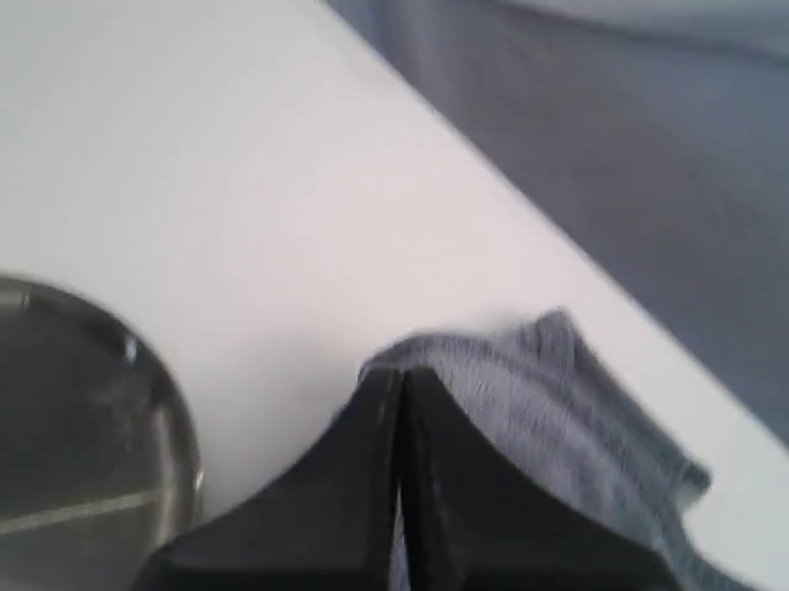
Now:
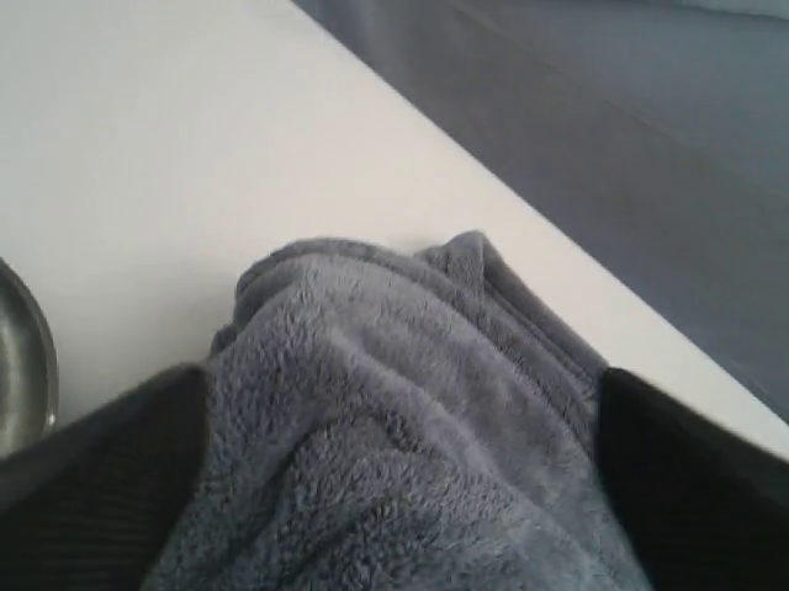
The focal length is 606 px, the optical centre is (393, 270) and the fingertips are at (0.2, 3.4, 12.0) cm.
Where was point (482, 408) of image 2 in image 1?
[591, 508]
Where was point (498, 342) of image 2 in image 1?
[603, 441]
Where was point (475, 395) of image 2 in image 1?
[585, 496]
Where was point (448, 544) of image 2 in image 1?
out of view
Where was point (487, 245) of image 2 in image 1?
[573, 328]
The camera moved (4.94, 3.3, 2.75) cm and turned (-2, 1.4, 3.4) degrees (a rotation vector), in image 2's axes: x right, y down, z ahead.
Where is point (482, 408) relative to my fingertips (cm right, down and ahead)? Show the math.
In image 1: (591, 508)
Lens distortion: small
Without the rotation = (591, 508) rotated by (2, -1.4, -3.4) degrees = (585, 471)
Parallax in x = 585 - 482 = 103 px
Pixels from centre = 585 - 393 = 192 px
Depth = (focal length * move right - pixels from centre * move ahead) / parallax = (606 * 4.94 - 192 * 2.75) / 103 = (2993.64 - 528) / 103 = 2465.64 / 103 = 23.9 cm
Right of the camera = (x - centre x) * depth / focal length = (482 - 393) * 23.9 / 606 = 3.5 cm
Down from the camera = (y - centre y) * depth / focal length = (408 - 270) * 23.9 / 606 = 5.4 cm
From the fingertips = (right, down, depth) - fingertips = (3.5, 5.4, 23.9) - (0.2, 3.4, 12.0) = (3.3, 2.0, 11.9) cm
Would closing now pinch that exact spot? no
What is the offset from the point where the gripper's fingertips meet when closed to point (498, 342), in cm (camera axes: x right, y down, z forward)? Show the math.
In image 1: (603, 441)
Lens distortion: small
Without the rotation = (603, 441) rotated by (2, -1.4, -3.4) degrees = (594, 405)
Parallax in x = 594 - 498 = 96 px
Pixels from centre = 594 - 393 = 201 px
Depth = (focal length * move right - pixels from centre * move ahead) / parallax = (606 * 4.94 - 201 * 2.75) / 96 = (2993.64 - 552.75) / 96 = 2440.89 / 96 = 25.4 cm
Right of the camera = (x - centre x) * depth / focal length = (498 - 393) * 25.4 / 606 = 4.4 cm
Down from the camera = (y - centre y) * depth / focal length = (342 - 270) * 25.4 / 606 = 3.0 cm
From the fingertips = (right, down, depth) - fingertips = (4.4, 3.0, 25.4) - (0.2, 3.4, 12.0) = (4.2, -0.4, 13.4) cm
Would closing now pinch that exact spot? no
